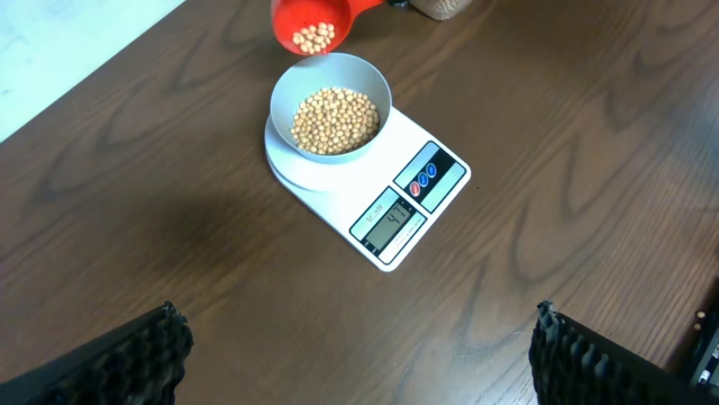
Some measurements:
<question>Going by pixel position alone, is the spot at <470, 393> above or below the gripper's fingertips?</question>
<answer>In the 2D image, the spot at <470, 393> is below the gripper's fingertips.</answer>
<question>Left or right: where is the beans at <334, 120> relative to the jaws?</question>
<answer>I'm going with left.</answer>
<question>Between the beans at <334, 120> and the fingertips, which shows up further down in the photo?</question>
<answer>The fingertips are further down in the photo.</answer>
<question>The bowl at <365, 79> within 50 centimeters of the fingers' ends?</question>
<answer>Yes.</answer>
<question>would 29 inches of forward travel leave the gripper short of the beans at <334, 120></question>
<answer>No.</answer>
